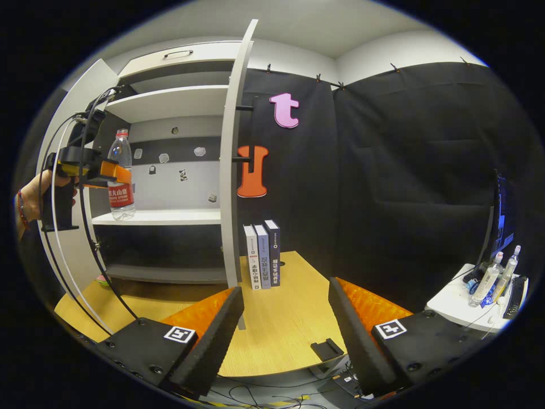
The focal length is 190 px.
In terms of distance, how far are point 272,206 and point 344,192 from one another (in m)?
0.461

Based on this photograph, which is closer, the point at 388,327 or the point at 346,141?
the point at 388,327

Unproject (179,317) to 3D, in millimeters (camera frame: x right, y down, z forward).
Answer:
(-60, 80, 82)

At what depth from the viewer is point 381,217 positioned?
84.9cm

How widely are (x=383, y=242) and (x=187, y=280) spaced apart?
93.8cm

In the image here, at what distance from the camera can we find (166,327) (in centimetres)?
6.2

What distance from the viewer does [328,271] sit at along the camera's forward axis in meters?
1.116

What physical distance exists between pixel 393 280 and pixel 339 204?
628 mm

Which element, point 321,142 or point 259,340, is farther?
point 321,142

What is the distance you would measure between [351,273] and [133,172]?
4.396 feet

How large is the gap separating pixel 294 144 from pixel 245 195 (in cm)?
44.3

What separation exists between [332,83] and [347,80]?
0.271m

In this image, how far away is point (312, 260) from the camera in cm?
107.3

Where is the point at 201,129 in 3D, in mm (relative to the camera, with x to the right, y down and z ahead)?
(-307, -367, 680)

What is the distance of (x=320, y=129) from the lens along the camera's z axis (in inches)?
40.75

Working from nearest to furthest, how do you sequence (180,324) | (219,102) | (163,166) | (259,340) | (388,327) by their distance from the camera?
(388,327) → (180,324) → (259,340) → (219,102) → (163,166)

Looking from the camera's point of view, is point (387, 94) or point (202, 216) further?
point (387, 94)

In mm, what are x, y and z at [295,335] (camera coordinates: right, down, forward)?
(60, 422, 388)

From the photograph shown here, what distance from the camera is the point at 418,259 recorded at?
0.648 meters

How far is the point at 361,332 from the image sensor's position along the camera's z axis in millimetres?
61

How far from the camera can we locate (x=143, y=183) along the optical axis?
63.1cm

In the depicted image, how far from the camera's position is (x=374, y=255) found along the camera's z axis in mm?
874

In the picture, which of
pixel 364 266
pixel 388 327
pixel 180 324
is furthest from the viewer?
pixel 364 266
